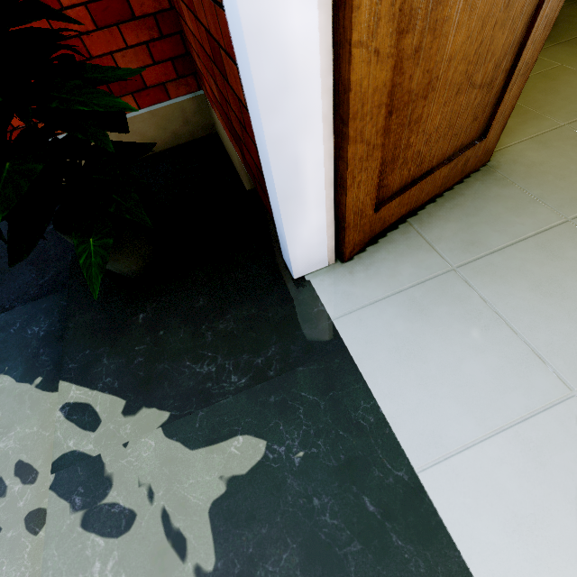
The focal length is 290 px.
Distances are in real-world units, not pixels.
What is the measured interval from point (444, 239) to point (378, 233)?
27 centimetres

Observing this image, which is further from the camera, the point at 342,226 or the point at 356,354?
the point at 342,226

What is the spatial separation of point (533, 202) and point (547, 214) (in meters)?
0.08

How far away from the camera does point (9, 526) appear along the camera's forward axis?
0.99 m

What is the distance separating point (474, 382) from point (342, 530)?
550 millimetres

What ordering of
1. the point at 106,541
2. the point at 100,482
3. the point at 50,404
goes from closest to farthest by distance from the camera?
the point at 106,541 < the point at 100,482 < the point at 50,404

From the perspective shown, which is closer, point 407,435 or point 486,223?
point 407,435

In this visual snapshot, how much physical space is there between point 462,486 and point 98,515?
3.23 ft

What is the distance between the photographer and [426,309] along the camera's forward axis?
1014 mm

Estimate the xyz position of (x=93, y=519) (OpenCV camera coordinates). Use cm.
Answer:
(-54, 64, 80)

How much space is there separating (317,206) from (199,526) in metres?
0.96

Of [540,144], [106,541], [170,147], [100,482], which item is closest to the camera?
[106,541]

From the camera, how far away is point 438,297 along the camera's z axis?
1034mm

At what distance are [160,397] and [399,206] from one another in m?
1.13

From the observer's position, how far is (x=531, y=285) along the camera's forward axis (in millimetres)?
1011

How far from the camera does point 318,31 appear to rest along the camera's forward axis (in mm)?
572

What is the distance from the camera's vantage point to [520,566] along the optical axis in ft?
2.10

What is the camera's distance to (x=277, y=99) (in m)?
0.64

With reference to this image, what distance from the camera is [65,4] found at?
1.78m

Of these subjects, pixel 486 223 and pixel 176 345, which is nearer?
pixel 176 345

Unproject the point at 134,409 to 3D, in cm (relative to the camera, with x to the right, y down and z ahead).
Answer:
(-51, 40, 96)

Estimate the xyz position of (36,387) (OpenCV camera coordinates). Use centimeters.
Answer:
(-112, 44, 128)

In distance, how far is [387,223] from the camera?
1.17m
